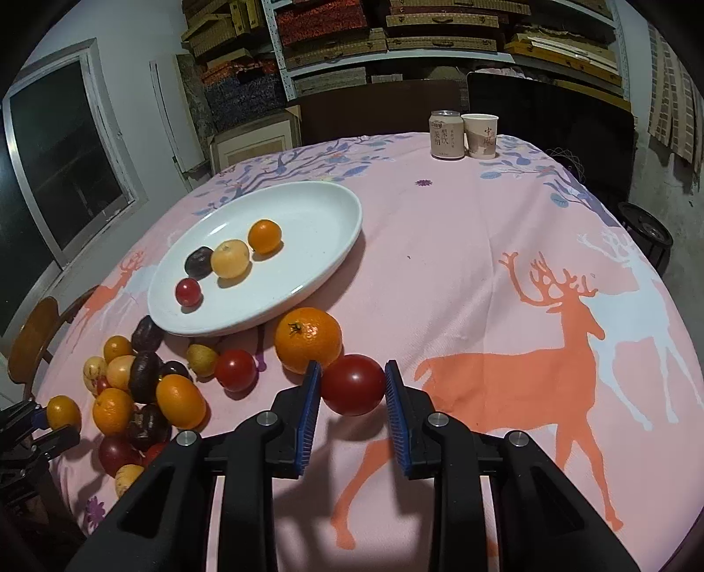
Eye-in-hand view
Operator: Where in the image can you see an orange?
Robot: x=308, y=339
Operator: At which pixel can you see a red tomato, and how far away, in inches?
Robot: x=353, y=385, 4 in
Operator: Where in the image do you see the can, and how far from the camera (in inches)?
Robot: x=447, y=134, 16 in
